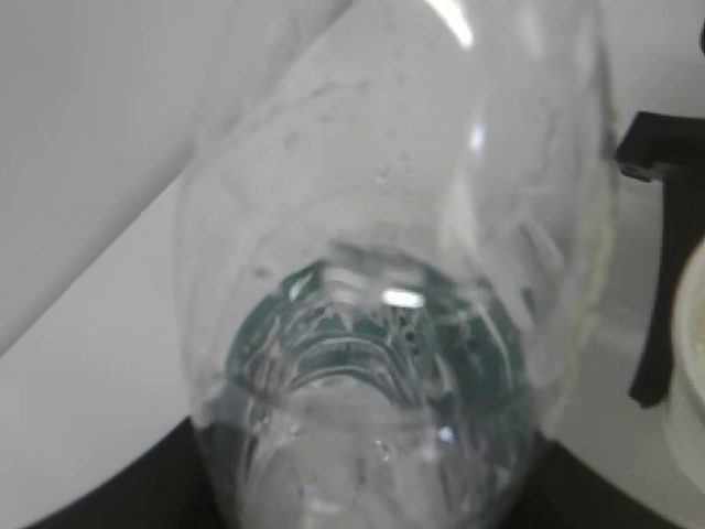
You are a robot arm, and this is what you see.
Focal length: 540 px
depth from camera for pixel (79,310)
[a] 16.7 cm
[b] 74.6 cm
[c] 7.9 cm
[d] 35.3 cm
d
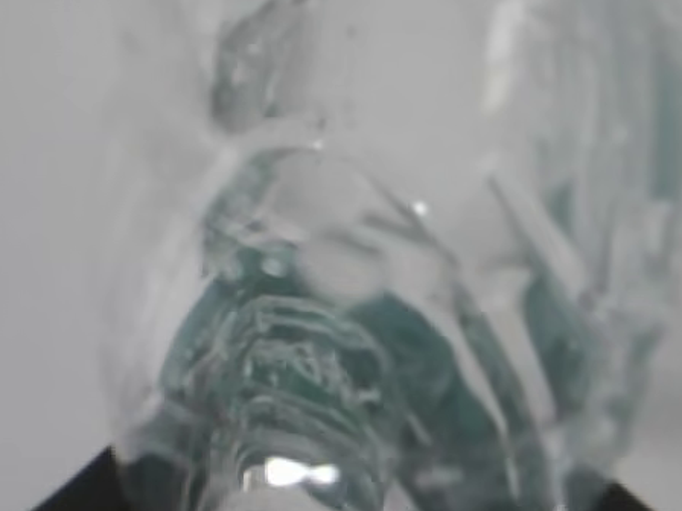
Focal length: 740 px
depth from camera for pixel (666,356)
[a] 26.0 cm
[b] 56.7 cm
a
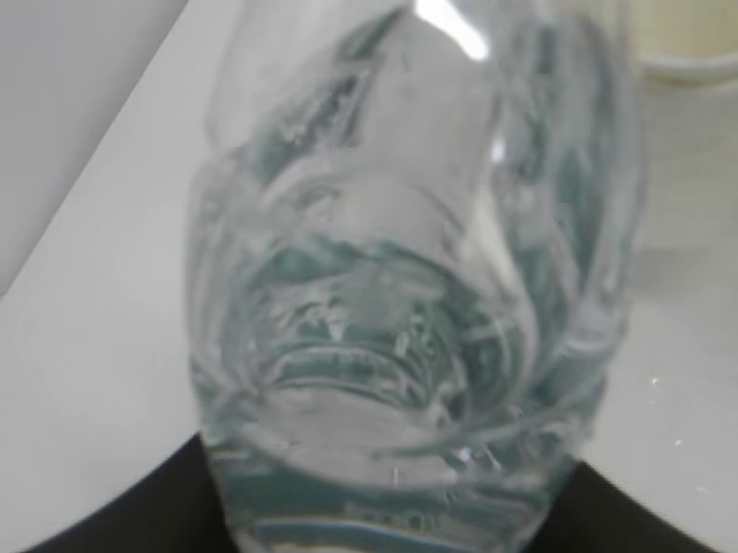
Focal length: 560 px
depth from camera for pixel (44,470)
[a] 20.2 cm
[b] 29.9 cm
b
